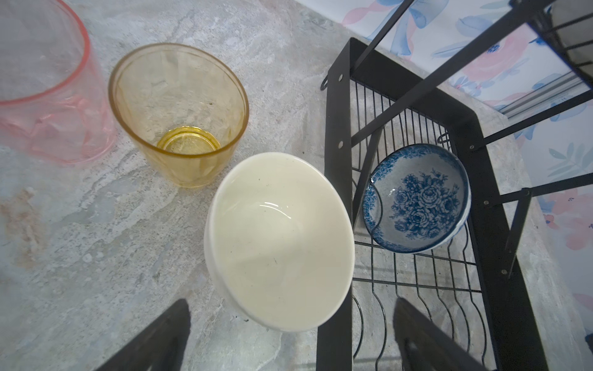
* **more remote of the pink tumbler located at (48, 96) and pixel (184, 222):** pixel (184, 222)
* **est. distance the pink tumbler located at (48, 96) to the blue-and-white bowl located at (416, 199) (cm):** 33.3
* **estimated depth of the blue-and-white bowl located at (416, 199) (cm):** 26.5
* **front-most of the yellow tumbler located at (179, 115), pixel (263, 346):** pixel (263, 346)
